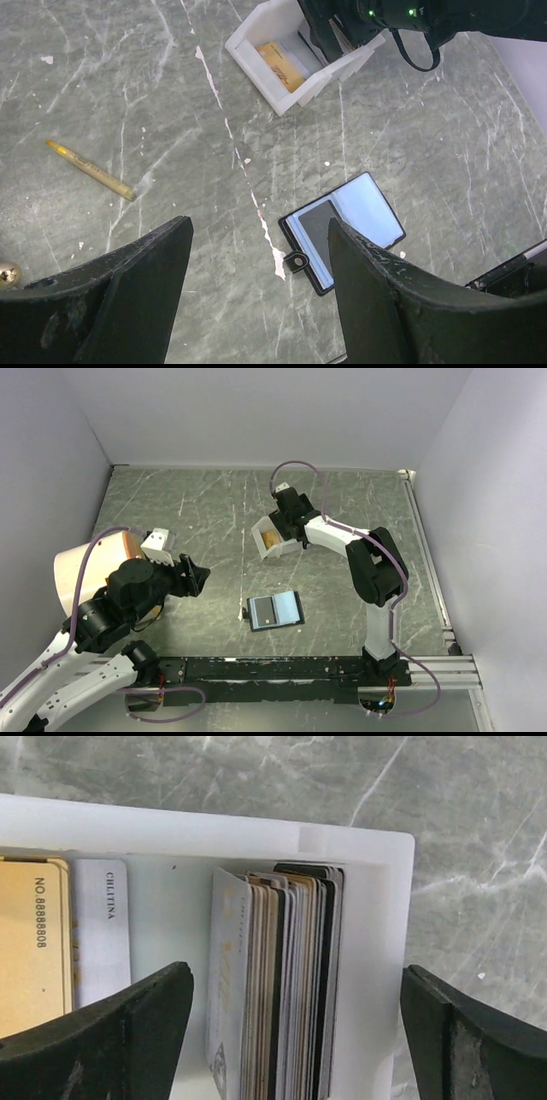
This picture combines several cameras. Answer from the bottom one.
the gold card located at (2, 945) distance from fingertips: 10 centimetres
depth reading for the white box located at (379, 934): 13 centimetres
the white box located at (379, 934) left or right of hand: right
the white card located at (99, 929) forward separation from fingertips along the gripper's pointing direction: 2 centimetres
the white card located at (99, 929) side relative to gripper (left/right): left
